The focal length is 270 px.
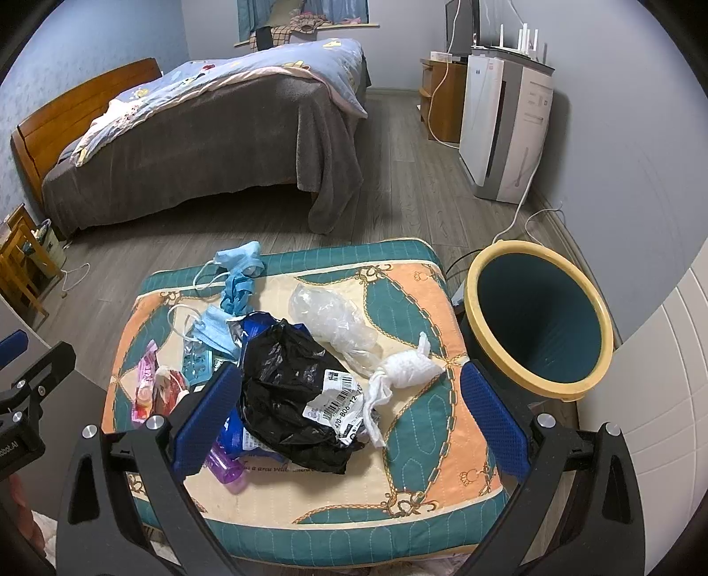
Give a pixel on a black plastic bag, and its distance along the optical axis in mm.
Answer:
[283, 391], 213 mm

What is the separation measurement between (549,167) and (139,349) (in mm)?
1283

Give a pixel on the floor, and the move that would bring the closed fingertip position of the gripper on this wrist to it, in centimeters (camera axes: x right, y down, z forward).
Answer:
[530,222], offset (67.6, -29.0, 70.9)

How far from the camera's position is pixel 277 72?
1.753 feet

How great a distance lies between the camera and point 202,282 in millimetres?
389

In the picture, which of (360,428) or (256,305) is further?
(256,305)

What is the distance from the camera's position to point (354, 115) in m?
0.676

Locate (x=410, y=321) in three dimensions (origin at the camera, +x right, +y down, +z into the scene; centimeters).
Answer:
(7.5, 3.8, 33.0)

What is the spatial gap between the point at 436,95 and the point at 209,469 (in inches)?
65.63

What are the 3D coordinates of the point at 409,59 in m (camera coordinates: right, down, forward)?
(0.637, -2.487, 2.095)

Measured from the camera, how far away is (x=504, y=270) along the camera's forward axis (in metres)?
0.392

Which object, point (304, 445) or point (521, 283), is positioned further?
point (521, 283)

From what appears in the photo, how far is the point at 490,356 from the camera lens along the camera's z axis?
0.268 m

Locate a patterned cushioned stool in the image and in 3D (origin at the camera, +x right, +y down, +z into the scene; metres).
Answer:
[424,293], at (0.099, 0.004, 0.357)

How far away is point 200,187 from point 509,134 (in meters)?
1.084

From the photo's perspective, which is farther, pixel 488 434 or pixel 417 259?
pixel 417 259

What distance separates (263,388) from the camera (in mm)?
208

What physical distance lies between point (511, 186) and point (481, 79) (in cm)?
43.6

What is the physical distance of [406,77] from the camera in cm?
227.7

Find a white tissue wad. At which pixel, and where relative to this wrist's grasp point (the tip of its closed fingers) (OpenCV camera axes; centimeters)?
(405,370), offset (5.4, 4.3, 12.9)

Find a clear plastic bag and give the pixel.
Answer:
[331,317]

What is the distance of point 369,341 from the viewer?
30.3 centimetres
